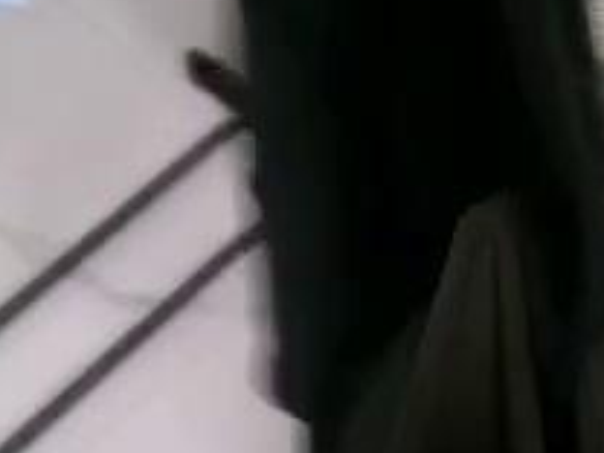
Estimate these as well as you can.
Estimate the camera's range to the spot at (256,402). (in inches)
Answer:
42.1 in
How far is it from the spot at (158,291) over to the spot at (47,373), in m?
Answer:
0.153 m
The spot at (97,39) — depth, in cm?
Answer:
139.0 cm
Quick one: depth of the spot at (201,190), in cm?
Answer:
123.0 cm
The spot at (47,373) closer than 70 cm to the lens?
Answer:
nope
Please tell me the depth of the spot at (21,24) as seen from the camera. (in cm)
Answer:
141.9 cm
